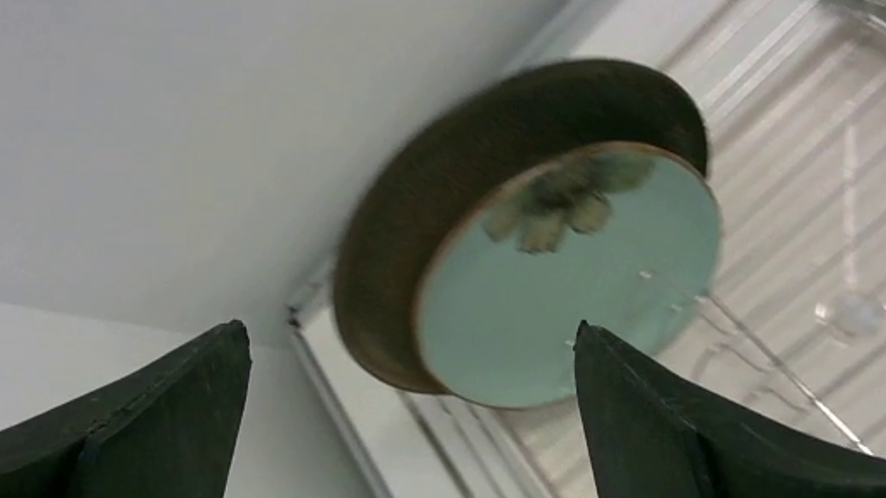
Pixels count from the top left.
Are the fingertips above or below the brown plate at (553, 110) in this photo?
below
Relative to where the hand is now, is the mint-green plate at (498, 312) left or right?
right
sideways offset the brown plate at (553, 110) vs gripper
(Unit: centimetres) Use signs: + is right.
+6.4
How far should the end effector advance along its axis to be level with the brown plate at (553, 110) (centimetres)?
18.4
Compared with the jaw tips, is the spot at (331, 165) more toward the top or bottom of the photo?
top
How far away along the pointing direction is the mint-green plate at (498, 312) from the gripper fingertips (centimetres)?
15.1
